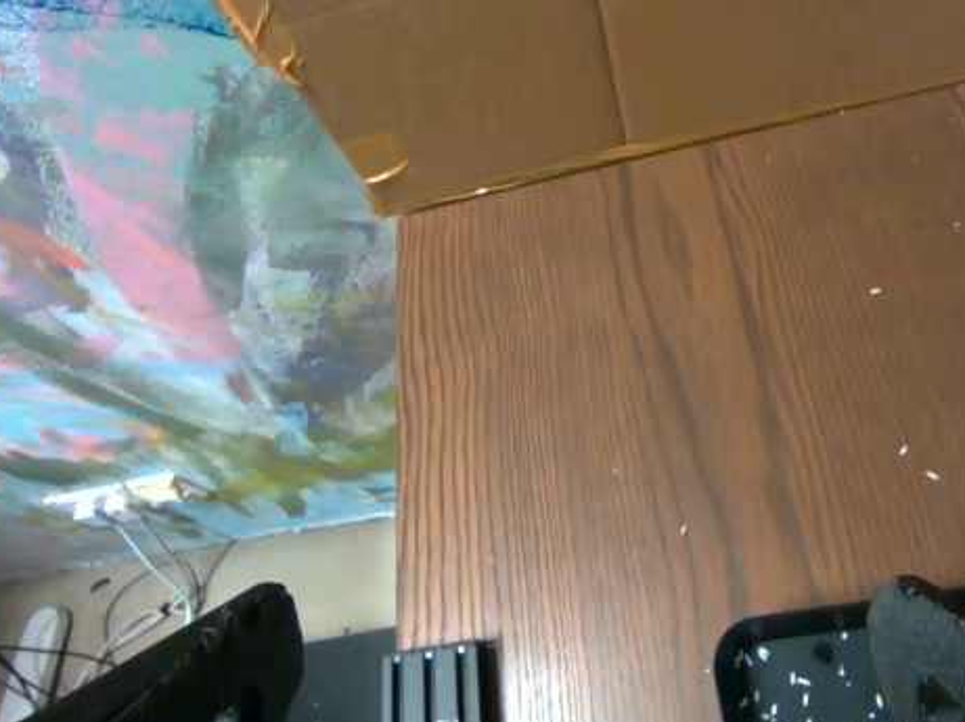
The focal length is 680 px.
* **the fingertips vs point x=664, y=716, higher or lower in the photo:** higher
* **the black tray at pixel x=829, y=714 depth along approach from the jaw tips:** 17 cm
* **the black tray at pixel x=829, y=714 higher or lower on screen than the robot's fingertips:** lower
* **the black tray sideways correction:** 13 cm right
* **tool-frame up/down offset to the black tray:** 25 cm down
